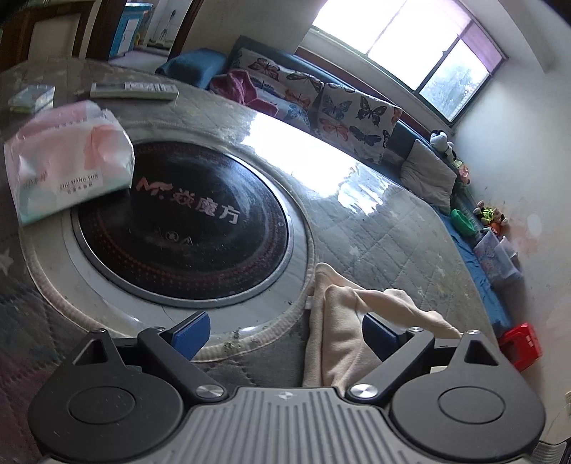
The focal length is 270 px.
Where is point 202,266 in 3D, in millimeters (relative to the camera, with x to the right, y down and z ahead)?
(-72, 13, 216)

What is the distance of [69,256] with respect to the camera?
15.3cm

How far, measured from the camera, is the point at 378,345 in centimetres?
12.6

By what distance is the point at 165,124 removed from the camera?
0.318 metres

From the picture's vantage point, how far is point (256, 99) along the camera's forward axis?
3.979ft

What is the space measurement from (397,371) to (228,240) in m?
0.206

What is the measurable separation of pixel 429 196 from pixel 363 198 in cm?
180.5

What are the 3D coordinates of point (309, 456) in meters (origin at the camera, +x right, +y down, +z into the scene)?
(0.004, 0.037, 0.038)

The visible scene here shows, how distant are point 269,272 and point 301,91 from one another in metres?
1.647

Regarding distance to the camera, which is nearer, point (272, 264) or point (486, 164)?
point (272, 264)

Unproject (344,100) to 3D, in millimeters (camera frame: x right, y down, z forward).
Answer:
(390, -1027, 1571)

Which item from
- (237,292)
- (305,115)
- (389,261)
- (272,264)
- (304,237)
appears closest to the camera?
(237,292)

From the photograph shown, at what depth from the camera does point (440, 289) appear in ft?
1.308

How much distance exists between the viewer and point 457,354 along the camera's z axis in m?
0.069

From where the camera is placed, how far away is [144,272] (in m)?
0.184

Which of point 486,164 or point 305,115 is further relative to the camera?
point 486,164

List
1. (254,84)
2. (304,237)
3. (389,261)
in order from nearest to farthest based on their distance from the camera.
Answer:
(304,237)
(389,261)
(254,84)

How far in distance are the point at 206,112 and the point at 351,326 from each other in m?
0.400

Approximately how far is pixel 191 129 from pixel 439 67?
10.052 feet

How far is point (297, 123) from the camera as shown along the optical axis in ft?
4.798

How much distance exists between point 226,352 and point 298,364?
0.058 meters

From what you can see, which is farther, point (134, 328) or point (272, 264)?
point (272, 264)

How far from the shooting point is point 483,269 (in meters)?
1.639
